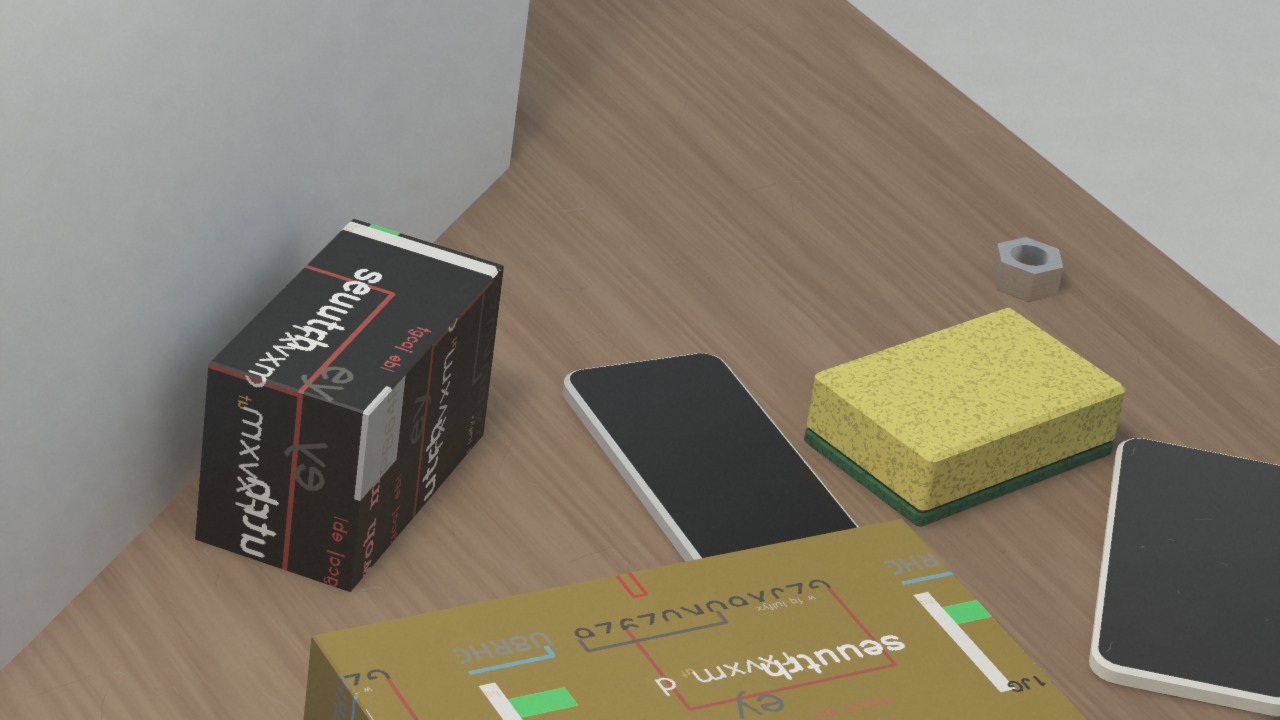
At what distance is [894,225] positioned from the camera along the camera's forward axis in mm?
1604

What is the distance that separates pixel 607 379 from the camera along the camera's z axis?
4.784ft

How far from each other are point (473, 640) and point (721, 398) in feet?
0.88

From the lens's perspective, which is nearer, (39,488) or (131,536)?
(39,488)

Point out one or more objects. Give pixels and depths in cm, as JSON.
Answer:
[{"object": "phone", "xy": [702, 455], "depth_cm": 142.2}, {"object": "sponge", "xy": [963, 415], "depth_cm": 142.4}]

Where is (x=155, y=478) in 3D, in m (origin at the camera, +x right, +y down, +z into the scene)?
(-0.170, 0.042, 1.348)

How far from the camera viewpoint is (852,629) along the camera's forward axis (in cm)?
124.2

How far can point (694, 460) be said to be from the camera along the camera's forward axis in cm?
141.8

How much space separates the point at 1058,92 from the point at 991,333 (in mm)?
1776

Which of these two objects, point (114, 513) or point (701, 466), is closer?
point (114, 513)

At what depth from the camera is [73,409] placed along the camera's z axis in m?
1.26

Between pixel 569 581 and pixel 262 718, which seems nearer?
pixel 262 718

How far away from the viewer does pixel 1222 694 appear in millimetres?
1338

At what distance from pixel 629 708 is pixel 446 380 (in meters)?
0.21

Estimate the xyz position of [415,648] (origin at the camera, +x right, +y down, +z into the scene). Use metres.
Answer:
(-0.071, 0.091, 1.204)

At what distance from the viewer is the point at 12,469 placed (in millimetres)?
1233

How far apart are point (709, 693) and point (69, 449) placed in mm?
234

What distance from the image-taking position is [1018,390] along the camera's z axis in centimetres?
144.4
